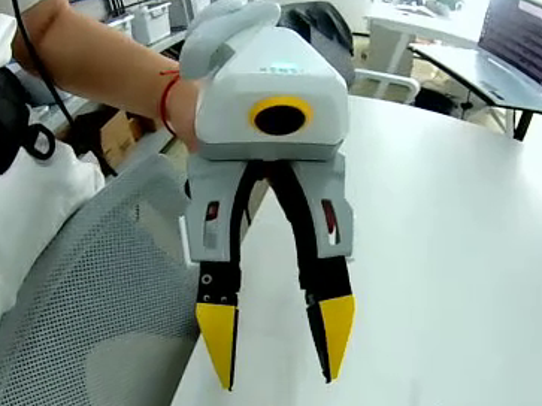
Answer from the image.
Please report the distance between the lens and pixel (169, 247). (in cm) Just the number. 32.9
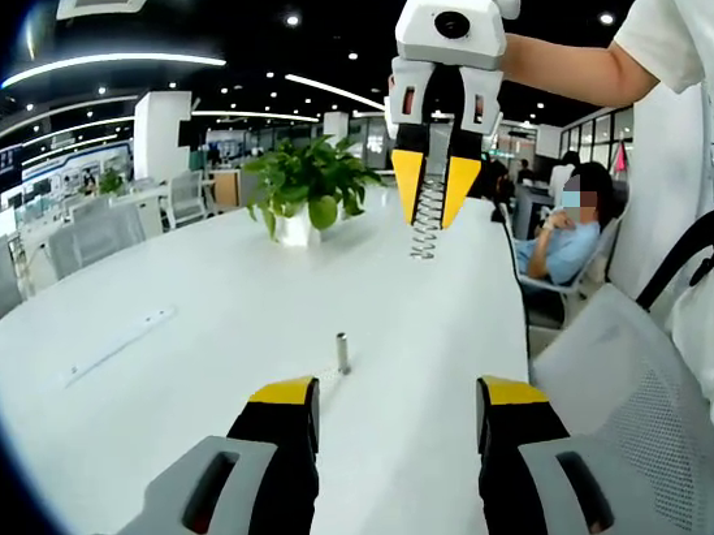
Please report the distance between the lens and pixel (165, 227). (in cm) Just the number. 245.5
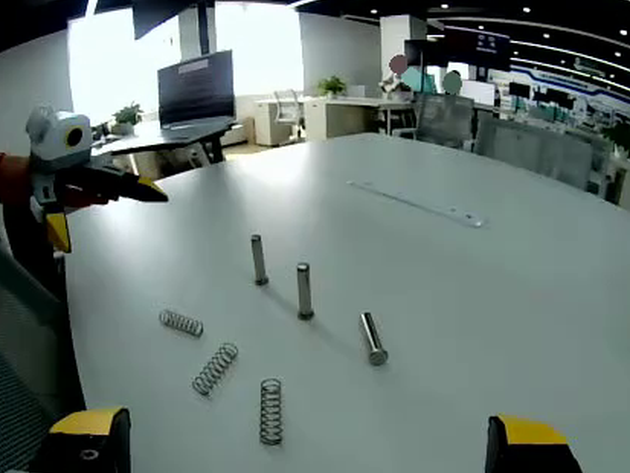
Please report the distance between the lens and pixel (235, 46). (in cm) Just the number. 415.1
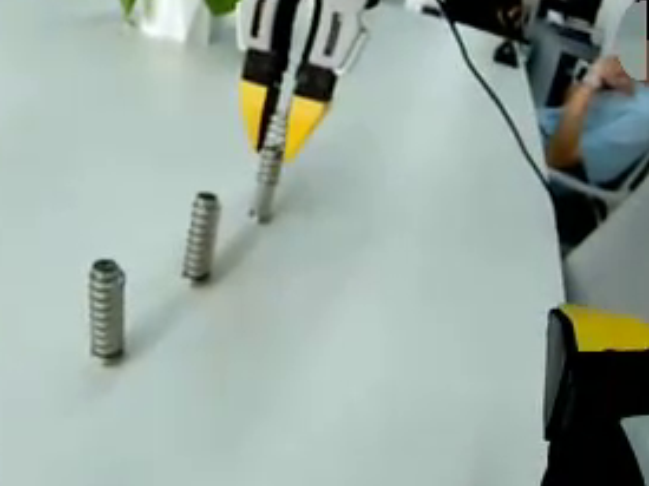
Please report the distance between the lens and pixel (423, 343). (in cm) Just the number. 29.2
